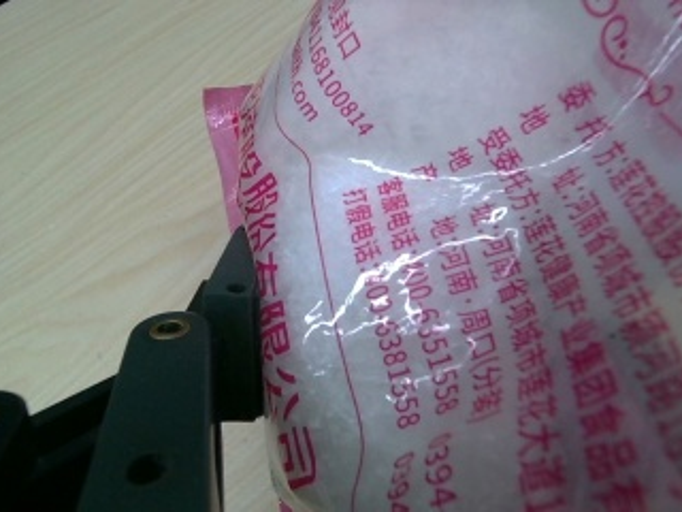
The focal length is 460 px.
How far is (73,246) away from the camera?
0.696 feet

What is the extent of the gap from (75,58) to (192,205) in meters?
0.181

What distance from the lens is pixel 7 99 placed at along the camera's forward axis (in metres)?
0.296

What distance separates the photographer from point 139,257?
0.200 m

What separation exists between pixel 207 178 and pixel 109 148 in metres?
0.070

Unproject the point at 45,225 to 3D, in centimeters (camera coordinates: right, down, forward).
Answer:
(-14.4, -1.5, 22.4)

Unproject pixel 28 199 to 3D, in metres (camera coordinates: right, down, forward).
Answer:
(-0.162, -0.029, 0.237)

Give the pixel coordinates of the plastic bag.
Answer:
[544,246]

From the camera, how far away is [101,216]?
0.218 meters

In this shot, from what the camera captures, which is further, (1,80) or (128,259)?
(1,80)

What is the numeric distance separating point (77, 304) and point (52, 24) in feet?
0.863

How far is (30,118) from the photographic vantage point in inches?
10.91

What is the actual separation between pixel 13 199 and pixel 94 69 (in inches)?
4.12

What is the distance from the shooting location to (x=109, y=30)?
0.315 m

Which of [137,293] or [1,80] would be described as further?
[1,80]

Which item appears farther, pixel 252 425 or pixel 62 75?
pixel 62 75

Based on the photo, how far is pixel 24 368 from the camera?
7.19 inches

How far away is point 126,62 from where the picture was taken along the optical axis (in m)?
0.288
